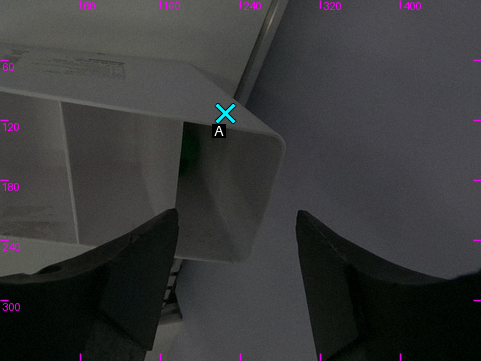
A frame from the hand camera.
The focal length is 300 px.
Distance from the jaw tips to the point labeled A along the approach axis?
1.7 inches.
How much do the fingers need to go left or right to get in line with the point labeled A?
Left by 0.2 inches.
